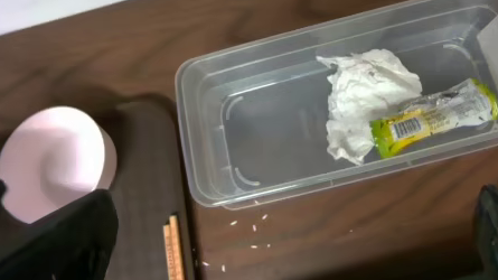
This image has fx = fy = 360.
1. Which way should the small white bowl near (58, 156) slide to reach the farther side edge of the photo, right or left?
right
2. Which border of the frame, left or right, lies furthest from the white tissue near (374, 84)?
left
